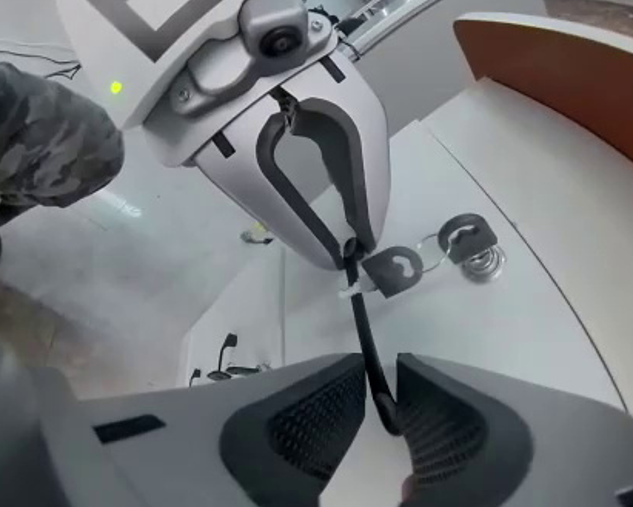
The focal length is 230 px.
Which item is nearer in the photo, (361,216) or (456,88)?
(361,216)

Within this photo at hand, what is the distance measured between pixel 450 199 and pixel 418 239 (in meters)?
0.038

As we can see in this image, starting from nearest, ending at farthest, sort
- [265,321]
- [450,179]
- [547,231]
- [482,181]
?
[547,231]
[482,181]
[450,179]
[265,321]

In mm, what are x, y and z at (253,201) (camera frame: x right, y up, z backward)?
(-33, 27, -123)

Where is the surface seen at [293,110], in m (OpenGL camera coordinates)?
(-0.016, 0.076, -0.116)

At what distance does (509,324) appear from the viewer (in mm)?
87

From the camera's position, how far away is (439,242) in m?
0.133

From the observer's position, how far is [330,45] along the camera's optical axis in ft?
0.318

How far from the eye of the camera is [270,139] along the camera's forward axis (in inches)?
4.56

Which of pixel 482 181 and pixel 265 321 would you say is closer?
pixel 482 181

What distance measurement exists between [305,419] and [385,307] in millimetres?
97

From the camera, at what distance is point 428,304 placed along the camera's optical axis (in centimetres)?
12.7

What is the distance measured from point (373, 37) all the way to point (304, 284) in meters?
0.907

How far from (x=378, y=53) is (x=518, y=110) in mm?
834

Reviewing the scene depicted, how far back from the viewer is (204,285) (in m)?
0.673

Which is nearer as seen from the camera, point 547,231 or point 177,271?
point 547,231

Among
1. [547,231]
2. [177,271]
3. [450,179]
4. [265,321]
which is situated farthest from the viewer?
[177,271]

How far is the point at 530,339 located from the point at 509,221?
69 millimetres

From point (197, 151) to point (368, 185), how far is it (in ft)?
0.301

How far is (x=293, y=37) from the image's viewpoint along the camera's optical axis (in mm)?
84

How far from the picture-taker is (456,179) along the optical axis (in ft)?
0.473

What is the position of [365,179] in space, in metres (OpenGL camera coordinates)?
(0.027, 0.043, -0.128)

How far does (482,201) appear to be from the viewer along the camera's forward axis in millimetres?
122
